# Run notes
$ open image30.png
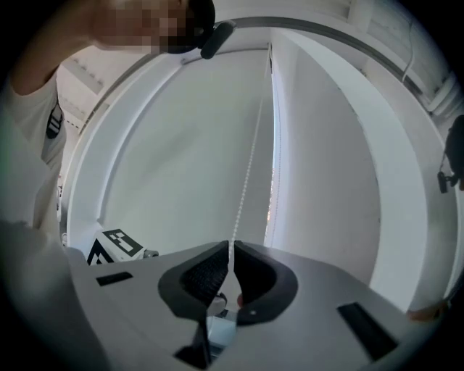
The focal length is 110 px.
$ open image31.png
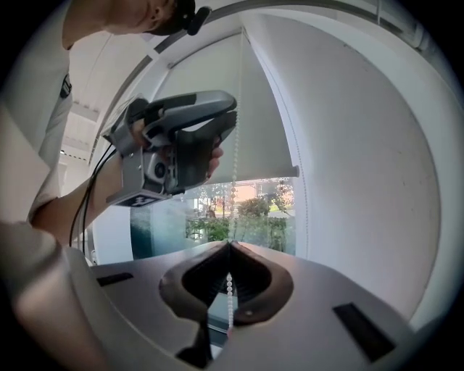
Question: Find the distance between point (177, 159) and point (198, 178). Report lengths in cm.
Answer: A string stretched from point (177, 159) to point (198, 178) would measure 3.6 centimeters.

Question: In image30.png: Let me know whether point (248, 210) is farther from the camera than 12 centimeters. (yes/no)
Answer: yes

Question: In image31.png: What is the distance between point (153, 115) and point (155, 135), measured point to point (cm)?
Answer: The real-world distance between point (153, 115) and point (155, 135) is approximately 2.1 centimeters.

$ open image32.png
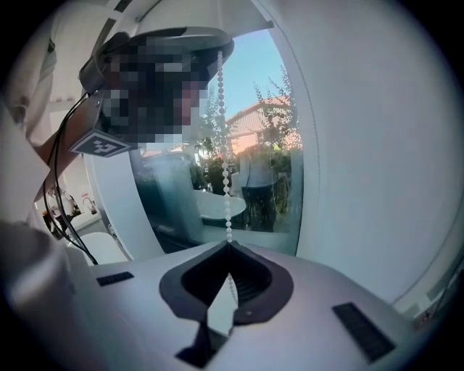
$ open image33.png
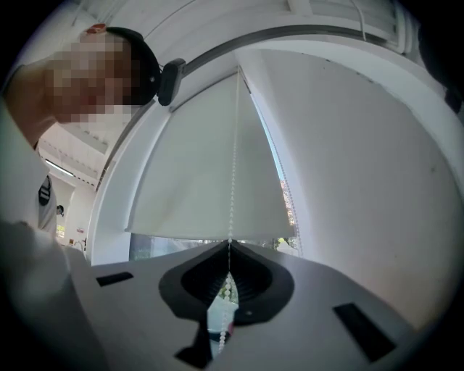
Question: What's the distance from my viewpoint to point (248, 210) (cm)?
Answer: From the viewpoint of this photo, point (248, 210) is 22.4 centimeters away.

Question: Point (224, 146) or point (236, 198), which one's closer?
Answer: When point (236, 198) and point (224, 146) are compared by distance to the camera, the closer is point (236, 198).

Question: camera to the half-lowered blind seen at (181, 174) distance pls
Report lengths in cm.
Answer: The depth of the half-lowered blind seen at (181, 174) is 37.9 centimeters.

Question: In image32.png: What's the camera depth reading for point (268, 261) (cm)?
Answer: Point (268, 261) appears at a camera distance of 6.5 centimeters.

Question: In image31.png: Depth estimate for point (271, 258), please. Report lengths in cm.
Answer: In camera coordinates, point (271, 258) has a depth of 6.8 centimeters.

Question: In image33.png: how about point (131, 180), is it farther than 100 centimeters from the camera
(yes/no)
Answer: no

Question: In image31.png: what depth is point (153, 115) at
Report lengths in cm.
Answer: In camera coordinates, point (153, 115) has a depth of 8.6 centimeters.

